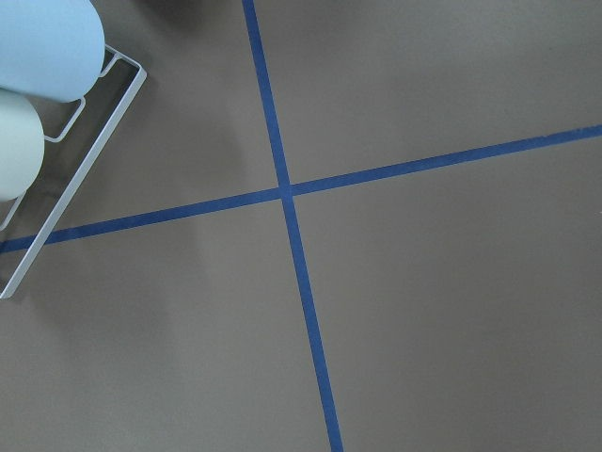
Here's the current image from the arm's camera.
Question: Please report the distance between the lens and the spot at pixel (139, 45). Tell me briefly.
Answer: 38.2 cm.

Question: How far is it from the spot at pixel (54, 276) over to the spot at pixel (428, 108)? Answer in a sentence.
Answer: They're about 35.1 cm apart.

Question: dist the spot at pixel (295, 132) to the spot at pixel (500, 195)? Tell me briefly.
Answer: Roughly 18.6 cm in a straight line.

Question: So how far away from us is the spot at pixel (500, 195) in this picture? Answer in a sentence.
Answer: I'd say 38.0 cm.

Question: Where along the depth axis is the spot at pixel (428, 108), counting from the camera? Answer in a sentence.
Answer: The spot at pixel (428, 108) sits about 38.4 cm away.

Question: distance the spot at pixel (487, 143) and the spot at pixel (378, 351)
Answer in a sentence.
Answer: It comes to 20.4 cm.

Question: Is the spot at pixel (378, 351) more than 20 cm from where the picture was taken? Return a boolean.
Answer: true

